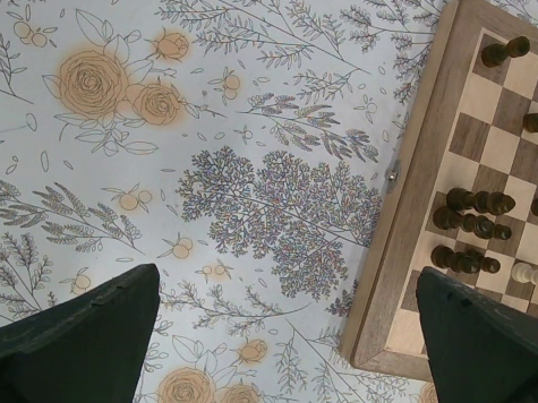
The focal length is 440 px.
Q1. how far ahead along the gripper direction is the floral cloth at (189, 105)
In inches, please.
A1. 6.5

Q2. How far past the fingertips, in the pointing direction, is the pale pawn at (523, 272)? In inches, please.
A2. 4.6

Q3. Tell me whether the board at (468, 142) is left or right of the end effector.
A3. right

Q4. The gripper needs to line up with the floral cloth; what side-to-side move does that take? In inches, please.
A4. left by 2.6

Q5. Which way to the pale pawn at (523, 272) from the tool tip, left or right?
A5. right

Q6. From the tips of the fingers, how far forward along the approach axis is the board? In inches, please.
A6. 7.0

